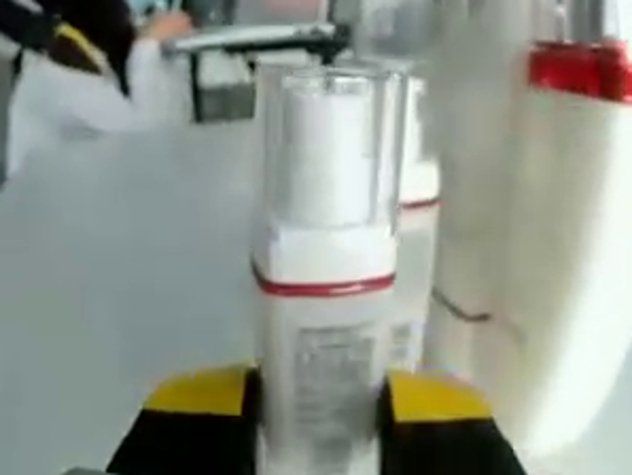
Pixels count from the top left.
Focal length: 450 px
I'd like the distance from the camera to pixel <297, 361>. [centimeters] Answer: Depth: 9.2 centimeters.
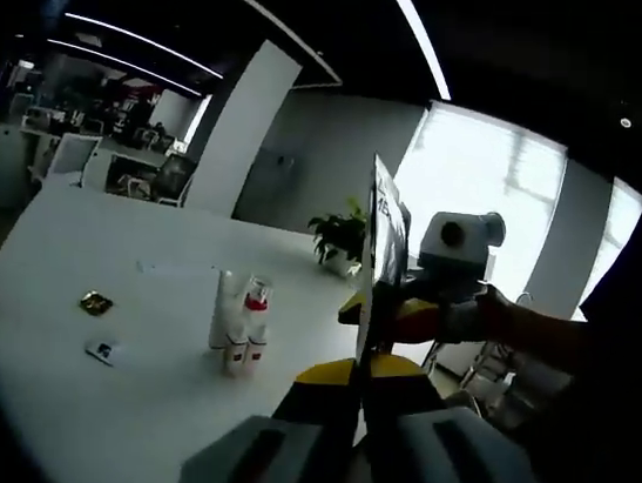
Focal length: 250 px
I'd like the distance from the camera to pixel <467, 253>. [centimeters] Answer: Depth: 20.6 centimeters.
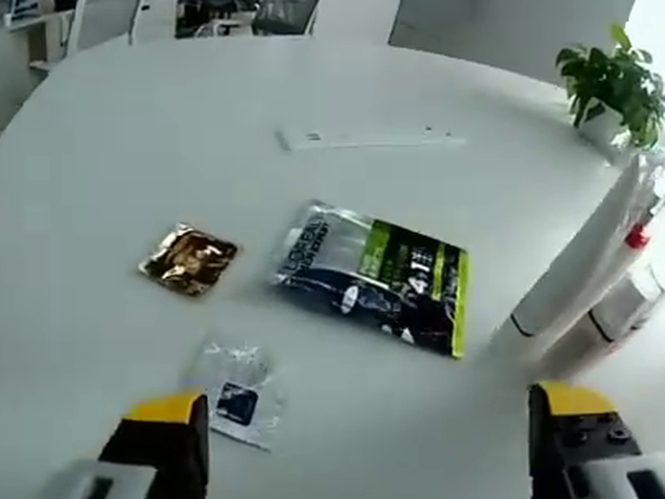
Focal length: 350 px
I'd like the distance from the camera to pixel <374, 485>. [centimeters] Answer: Depth: 16.6 centimeters.
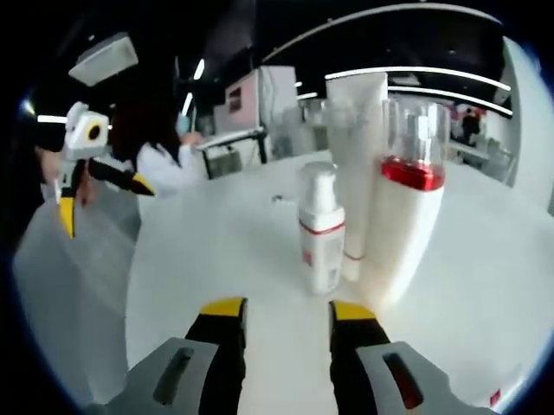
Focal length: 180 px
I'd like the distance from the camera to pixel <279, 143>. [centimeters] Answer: Depth: 406.7 centimeters.
